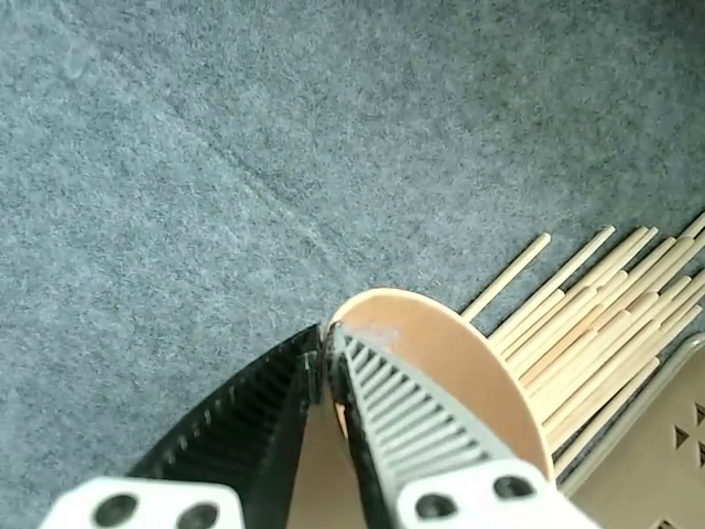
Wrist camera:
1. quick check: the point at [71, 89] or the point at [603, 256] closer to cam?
the point at [71, 89]
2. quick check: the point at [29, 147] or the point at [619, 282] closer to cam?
the point at [29, 147]
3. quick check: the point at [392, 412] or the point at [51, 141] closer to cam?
the point at [392, 412]
